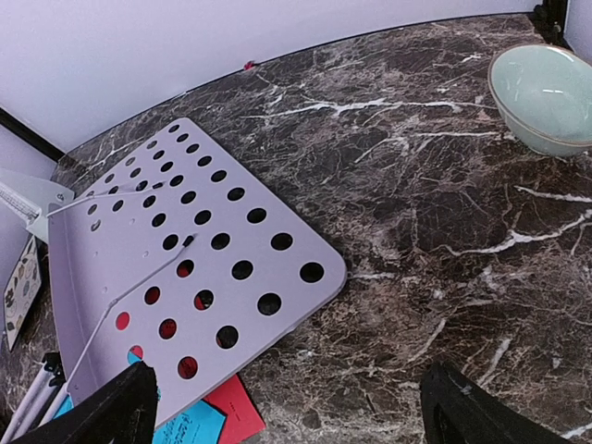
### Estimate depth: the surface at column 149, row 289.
The camera is 11.3 in from the surface at column 149, row 289.

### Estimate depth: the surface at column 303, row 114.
The camera is 14.4 in from the surface at column 303, row 114.

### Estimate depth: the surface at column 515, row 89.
The camera is 8.2 in from the surface at column 515, row 89.

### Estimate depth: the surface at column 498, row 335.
The camera is 7.4 in from the surface at column 498, row 335.

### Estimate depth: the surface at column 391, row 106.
The camera is 12.4 in from the surface at column 391, row 106.

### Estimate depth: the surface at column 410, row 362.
The camera is 8.2 in from the surface at column 410, row 362.

